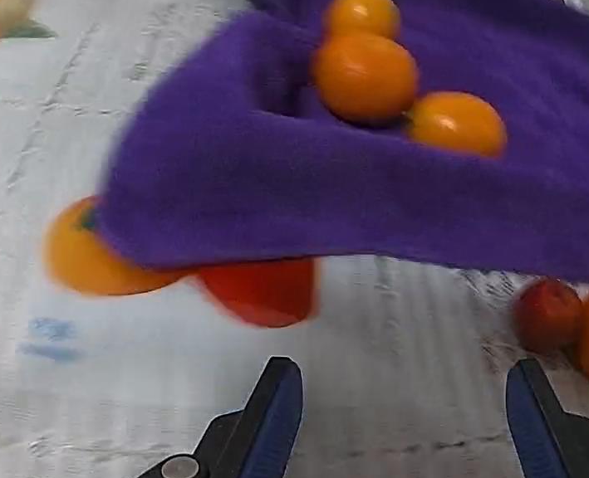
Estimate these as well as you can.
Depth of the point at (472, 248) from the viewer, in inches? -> I'd say 6.4 inches.
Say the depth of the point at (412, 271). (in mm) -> It's roughly 164 millimetres from the lens.
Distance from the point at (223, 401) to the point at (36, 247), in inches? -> Straight line: 2.8 inches.
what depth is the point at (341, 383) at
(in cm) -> Close to 13.3 centimetres.
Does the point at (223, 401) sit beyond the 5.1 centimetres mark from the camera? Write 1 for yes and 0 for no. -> 1
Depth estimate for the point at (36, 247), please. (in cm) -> I'd say 13.9 centimetres.
